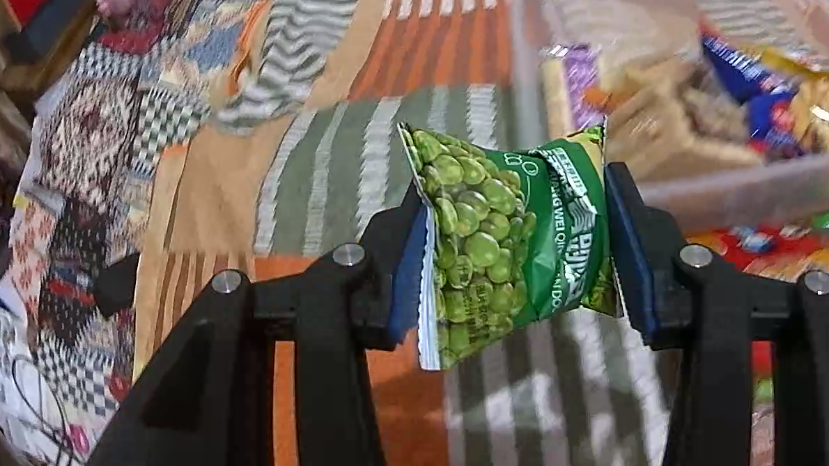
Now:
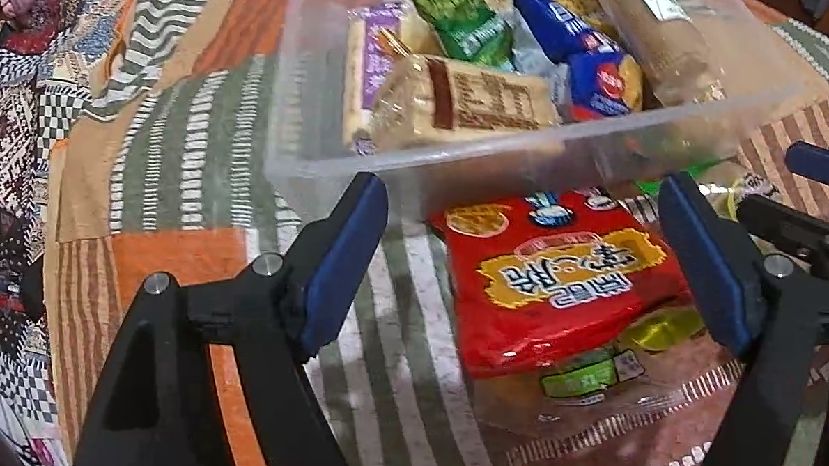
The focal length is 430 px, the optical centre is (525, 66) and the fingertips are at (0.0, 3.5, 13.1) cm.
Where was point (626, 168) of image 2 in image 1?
[803, 202]
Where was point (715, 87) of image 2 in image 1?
out of view
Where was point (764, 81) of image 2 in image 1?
out of view
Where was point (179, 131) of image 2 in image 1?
[351, 156]
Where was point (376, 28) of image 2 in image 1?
[576, 67]
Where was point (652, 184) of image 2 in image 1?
[822, 217]
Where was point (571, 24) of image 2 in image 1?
[747, 71]
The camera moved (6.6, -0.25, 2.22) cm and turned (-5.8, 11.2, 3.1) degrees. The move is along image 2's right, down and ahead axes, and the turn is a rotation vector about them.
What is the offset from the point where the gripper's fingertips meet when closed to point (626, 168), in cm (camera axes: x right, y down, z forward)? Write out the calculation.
Same point in image 1: (803, 202)
Lens distortion: too large to triangulate
Estimated depth: about 20.7 cm
Right of the camera: about 5.1 cm
Down from the camera: about 5.1 cm
From the fingertips = (right, down, depth) - fingertips = (5.1, 5.1, 20.7) - (0.0, 3.5, 13.1) = (5.1, 1.6, 7.6) cm
Between the fingers? no
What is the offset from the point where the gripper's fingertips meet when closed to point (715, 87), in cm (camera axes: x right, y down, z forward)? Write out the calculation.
Same point in image 1: out of view, so can't triangulate
Estimated depth: about 21.2 cm
Right of the camera: about 10.1 cm
Down from the camera: about 1.1 cm
From the fingertips = (right, down, depth) - fingertips = (10.1, 1.1, 21.2) - (0.0, 3.5, 13.1) = (10.1, -2.4, 8.1) cm
Between the fingers? no
